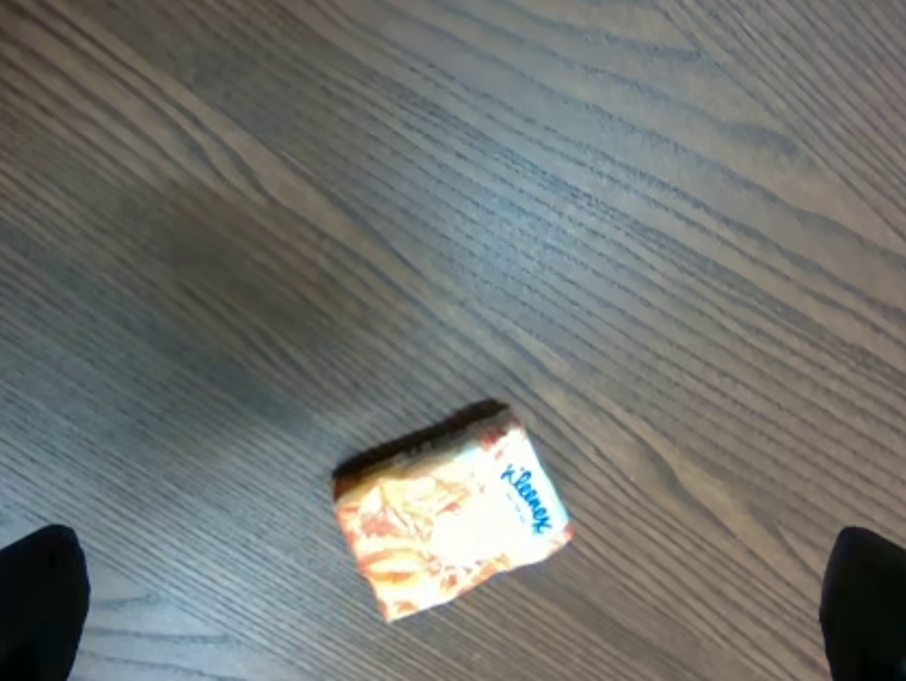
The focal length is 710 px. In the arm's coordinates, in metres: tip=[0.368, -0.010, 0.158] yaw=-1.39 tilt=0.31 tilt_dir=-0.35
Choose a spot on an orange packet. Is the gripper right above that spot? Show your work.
Orange packet: pixel (451, 517)
Where the gripper would land: (367, 326)
Gap right in the picture ≈ 0.027 m
Gap up in the picture ≈ -0.064 m
Picture right, in the arm's axes = (cos(yaw), sin(yaw)) = (cos(-1.39), sin(-1.39)) = (0.180, -0.984)
Picture up, in the arm's axes = (-sin(yaw), cos(yaw)) = (0.984, 0.180)
Move = gap right · picture right + gap up · picture up = 0.027 · (0.180, -0.984) + (-0.064) · (0.984, 0.180) = (-0.058, -0.038) m
Target = tip + move = (0.368, -0.010) + (-0.058, -0.038) = (0.310, -0.048) m
Distance to move = √((-0.058)² + (-0.038)²) = 0.069 m
Lined up (within 0.02 m)? 0.069 ≥ 0.02, so no
